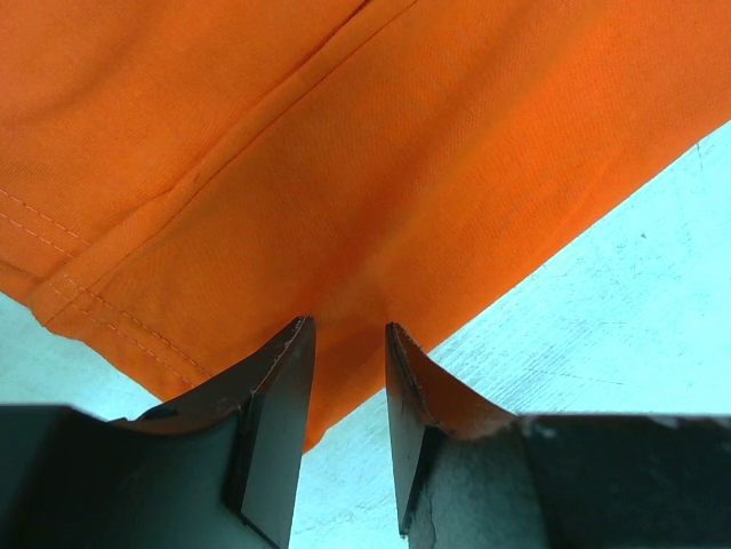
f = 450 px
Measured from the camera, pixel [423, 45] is 12.5 centimeters away.
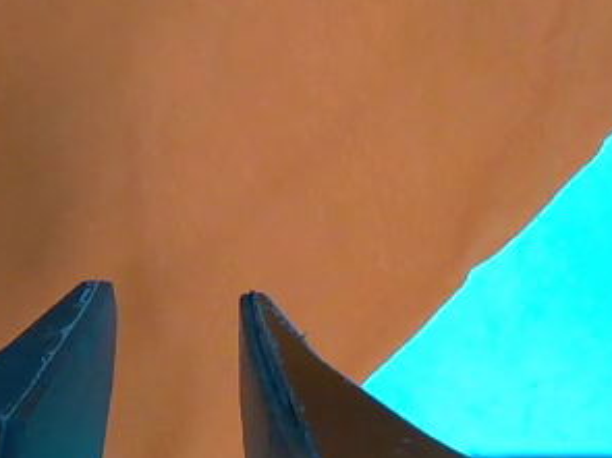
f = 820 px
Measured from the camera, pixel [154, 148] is 21.1 centimeters away.
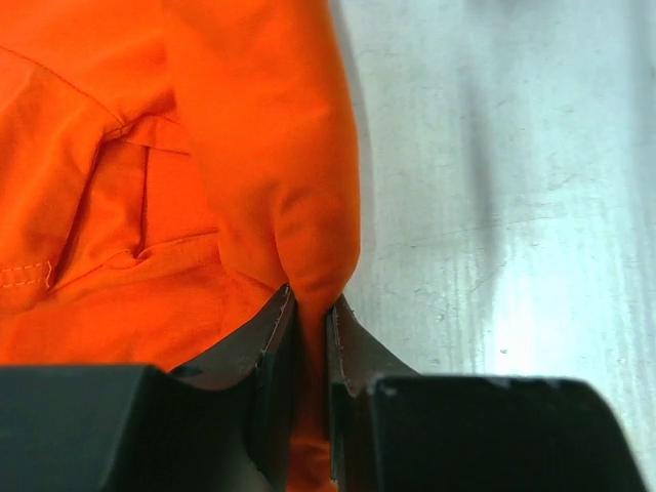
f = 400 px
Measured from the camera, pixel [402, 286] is 15.5 centimeters away.
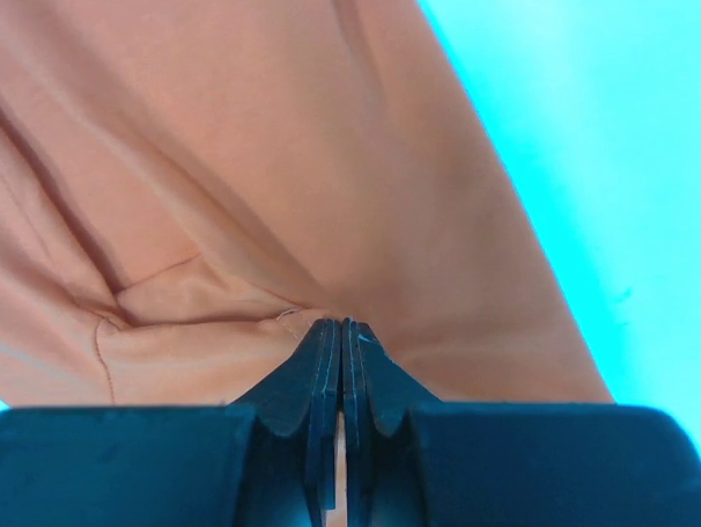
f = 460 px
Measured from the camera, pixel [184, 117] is 14.3 centimeters away.
